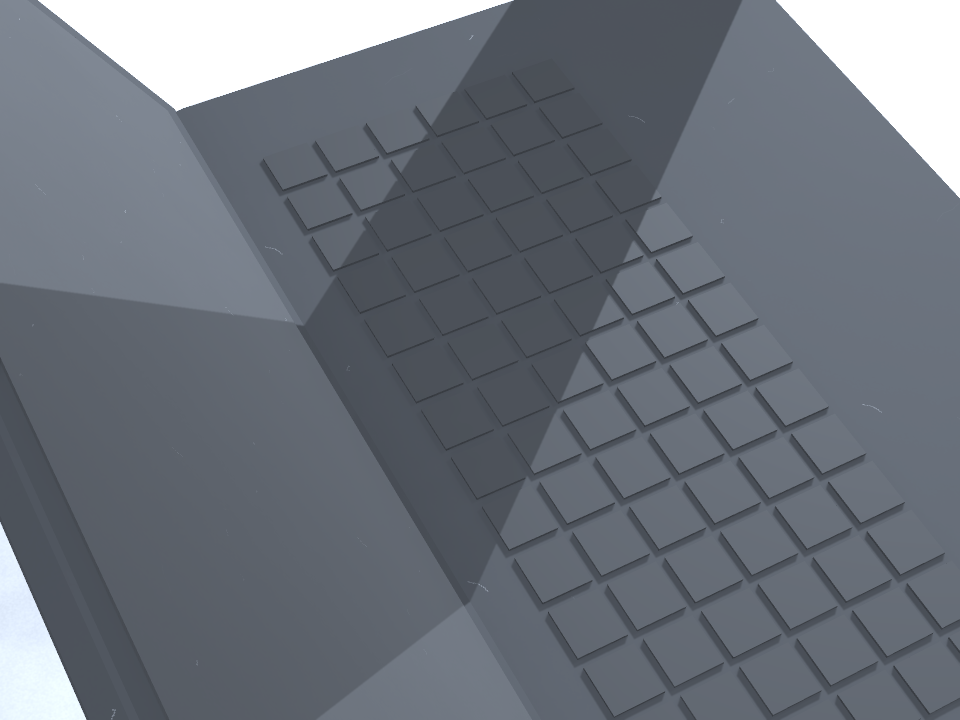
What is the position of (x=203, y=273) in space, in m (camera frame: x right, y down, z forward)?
(-0.075, -0.023, 0.460)

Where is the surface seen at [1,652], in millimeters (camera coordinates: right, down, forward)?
(-131, 80, 463)

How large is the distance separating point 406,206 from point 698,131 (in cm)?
10.7

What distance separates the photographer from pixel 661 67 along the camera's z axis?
0.600 metres

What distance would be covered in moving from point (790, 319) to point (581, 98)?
0.371ft

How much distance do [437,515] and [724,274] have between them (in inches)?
5.13

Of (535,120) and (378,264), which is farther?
(535,120)

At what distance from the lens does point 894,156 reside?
0.579 meters

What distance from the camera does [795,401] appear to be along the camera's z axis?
513 millimetres

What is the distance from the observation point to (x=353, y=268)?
0.536 meters

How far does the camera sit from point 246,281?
495mm

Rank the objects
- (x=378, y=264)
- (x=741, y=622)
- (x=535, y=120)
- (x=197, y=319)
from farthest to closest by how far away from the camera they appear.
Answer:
1. (x=535, y=120)
2. (x=378, y=264)
3. (x=741, y=622)
4. (x=197, y=319)

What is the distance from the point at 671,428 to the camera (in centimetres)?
50.5

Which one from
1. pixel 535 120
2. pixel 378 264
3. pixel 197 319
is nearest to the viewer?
pixel 197 319

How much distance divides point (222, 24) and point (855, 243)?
24.1 cm

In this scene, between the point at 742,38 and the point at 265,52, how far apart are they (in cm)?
17.2

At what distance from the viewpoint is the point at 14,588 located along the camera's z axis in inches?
18.71

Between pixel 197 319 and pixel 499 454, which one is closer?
pixel 197 319

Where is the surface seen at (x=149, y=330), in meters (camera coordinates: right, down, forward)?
(-0.075, -0.007, 0.386)

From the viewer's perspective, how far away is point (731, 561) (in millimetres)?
479

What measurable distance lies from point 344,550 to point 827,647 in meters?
0.146

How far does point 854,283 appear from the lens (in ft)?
1.784

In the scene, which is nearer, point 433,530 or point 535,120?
point 433,530
